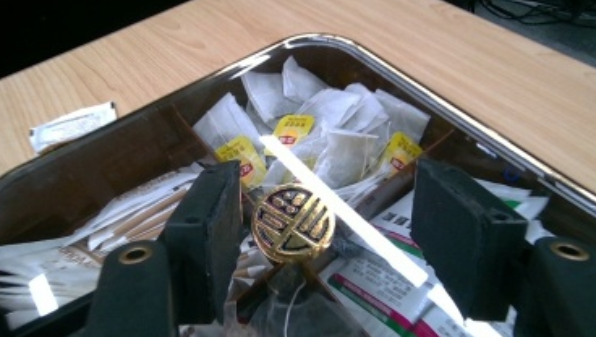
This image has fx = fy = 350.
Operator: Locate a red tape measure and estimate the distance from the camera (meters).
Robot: No red tape measure in view, so I can't say.
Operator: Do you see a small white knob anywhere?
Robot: No
Operator: Give the pixel coordinates of a round gold emblem knob.
Robot: x=292, y=224
Operator: Which of point x=530, y=49 and point x=532, y=148 is at the front, depth-wise? Reply in plain English.
Robot: Between point x=530, y=49 and point x=532, y=148, the one closer to the camera is point x=532, y=148.
